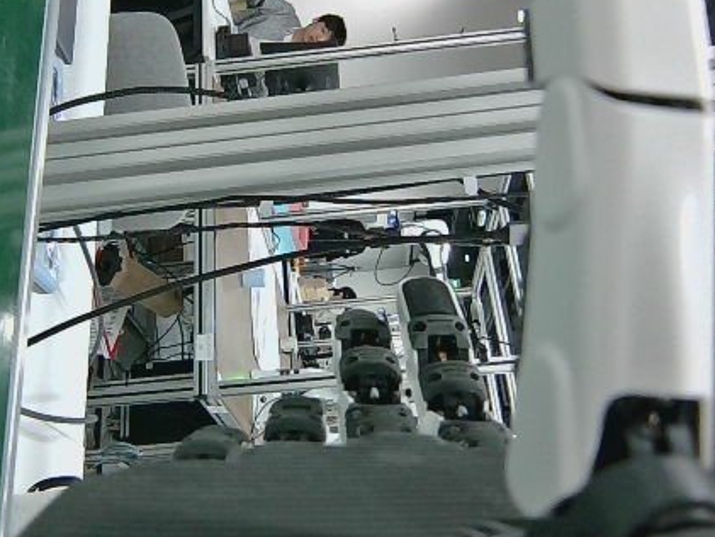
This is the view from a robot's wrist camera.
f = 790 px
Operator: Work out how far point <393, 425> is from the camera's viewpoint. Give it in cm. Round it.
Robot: 22 cm.
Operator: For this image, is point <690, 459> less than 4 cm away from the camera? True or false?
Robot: False
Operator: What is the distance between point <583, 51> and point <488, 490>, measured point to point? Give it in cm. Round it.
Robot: About 5 cm, straight-line.
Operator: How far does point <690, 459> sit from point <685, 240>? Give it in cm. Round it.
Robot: Estimated: 2 cm.
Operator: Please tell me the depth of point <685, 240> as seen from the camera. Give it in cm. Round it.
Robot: Approximately 8 cm.
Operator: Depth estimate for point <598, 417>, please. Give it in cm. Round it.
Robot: Roughly 8 cm.
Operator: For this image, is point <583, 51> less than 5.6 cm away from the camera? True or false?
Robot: False
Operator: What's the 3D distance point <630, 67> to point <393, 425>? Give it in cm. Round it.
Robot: Roughly 15 cm in a straight line.
